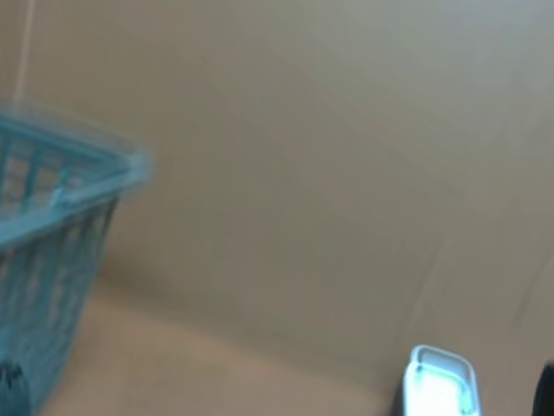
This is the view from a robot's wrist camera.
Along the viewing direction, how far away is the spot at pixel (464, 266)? It's 667 millimetres away.
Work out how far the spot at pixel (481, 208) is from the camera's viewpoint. 644 millimetres from the camera.
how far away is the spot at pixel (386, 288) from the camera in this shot Roughly 693 millimetres from the viewpoint.
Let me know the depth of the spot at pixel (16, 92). It's 710 millimetres away.
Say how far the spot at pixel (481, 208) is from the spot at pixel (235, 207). My estimate is 341 millimetres.
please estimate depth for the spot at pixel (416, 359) Around 623 millimetres.
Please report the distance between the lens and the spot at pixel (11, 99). About 714 millimetres from the camera.
